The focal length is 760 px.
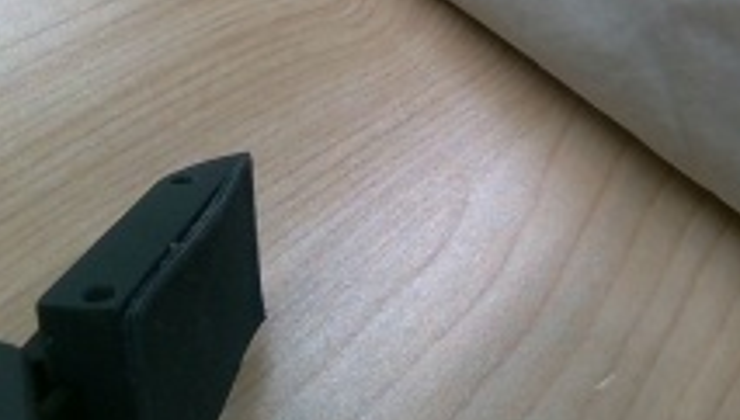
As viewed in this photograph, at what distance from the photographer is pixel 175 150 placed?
0.13 m

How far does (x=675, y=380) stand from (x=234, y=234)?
6.8cm

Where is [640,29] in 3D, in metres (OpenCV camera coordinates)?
(0.042, -0.028, 0.113)

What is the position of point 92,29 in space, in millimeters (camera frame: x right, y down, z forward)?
(-50, -33, 142)

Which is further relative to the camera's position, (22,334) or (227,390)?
(22,334)

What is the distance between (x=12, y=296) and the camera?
11.6cm

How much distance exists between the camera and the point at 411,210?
4.91 inches

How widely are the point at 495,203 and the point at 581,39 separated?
0.03 m

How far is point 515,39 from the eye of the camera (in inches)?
5.24

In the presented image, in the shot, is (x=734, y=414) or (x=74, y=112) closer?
(x=734, y=414)

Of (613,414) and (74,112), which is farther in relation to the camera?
(74,112)

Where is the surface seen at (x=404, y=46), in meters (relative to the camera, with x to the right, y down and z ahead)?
(0.007, -0.031, 0.143)

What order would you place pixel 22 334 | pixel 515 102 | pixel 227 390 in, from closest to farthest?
pixel 227 390
pixel 22 334
pixel 515 102

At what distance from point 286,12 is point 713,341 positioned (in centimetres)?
9.6

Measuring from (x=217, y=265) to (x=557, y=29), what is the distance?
7.3cm

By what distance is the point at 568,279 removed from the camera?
11.7 cm

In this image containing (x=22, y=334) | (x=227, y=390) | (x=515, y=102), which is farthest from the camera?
(x=515, y=102)

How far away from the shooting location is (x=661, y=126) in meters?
0.12

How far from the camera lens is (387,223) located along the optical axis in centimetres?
12.3

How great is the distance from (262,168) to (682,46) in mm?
70

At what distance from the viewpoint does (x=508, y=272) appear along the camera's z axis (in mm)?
118

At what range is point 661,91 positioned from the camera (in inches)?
4.48

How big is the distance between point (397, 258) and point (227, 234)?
3.9cm
